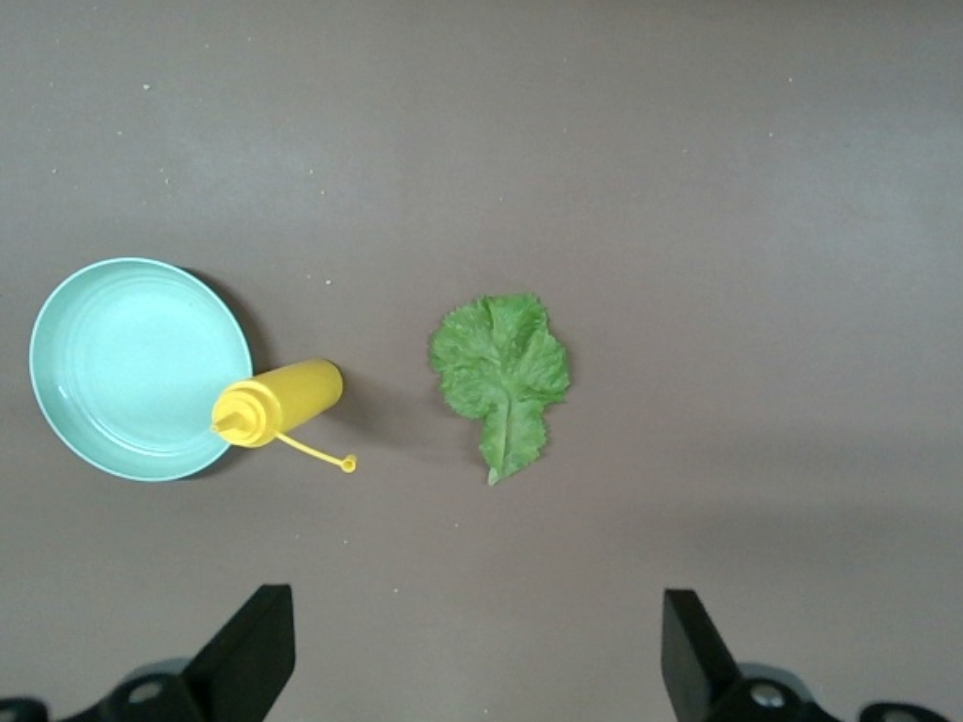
Suppose the crinkly green lettuce leaf is centered in the frame; which way should the camera turn to center the yellow squeeze bottle at (281, 401) instead, right or left?
left
Which direction, left or right in the image, do you nudge the crinkly green lettuce leaf to move it farther from the yellow squeeze bottle at (281, 401)?
right
